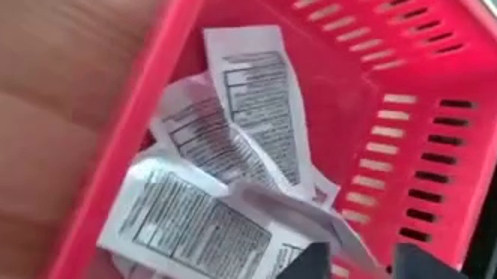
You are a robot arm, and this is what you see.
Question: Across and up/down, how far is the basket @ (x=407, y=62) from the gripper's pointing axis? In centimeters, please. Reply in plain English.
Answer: Move the gripper 2.1 cm right and 3.3 cm up.

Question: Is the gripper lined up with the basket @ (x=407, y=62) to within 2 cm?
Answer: No

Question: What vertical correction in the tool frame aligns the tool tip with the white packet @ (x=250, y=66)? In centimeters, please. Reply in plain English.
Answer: You'd move 3.5 cm up.

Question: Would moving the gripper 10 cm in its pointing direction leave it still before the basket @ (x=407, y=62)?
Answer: No

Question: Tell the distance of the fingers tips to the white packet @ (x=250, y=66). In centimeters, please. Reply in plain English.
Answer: 7.9 cm from the fingertips.

